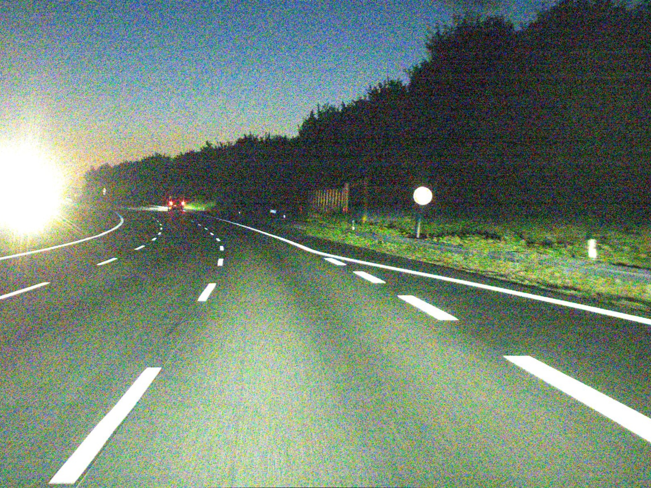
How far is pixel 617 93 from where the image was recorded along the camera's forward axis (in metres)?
42.7

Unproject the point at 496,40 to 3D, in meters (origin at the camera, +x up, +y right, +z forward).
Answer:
(9.73, 8.25, 67.12)

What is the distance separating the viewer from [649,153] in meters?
39.2

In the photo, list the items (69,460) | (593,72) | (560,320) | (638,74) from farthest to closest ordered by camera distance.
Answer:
(593,72), (638,74), (560,320), (69,460)

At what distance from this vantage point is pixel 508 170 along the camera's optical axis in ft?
193

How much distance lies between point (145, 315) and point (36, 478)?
12667 millimetres

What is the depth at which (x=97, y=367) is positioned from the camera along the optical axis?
13987 millimetres

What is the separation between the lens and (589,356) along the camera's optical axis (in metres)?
15.4

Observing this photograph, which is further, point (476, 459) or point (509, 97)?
point (509, 97)

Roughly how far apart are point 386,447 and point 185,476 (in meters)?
1.67

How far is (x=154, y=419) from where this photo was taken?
34.1ft

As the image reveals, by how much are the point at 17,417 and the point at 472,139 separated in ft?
167

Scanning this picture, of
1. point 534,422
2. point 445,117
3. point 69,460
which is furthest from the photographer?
point 445,117

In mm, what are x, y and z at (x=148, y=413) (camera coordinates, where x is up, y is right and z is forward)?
(-1305, -1370, 10801)

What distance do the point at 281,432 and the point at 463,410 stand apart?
182 centimetres

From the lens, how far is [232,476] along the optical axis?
8133 mm

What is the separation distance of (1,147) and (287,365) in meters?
46.7

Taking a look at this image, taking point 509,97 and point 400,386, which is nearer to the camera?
point 400,386

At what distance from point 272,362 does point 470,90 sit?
176ft

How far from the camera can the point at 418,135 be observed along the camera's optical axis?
68762mm

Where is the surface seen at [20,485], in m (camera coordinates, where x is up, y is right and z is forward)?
(-1.35, -1.72, 7.84)

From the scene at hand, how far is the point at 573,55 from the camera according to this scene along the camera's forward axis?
5410 cm

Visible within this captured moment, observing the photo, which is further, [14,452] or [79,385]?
[79,385]
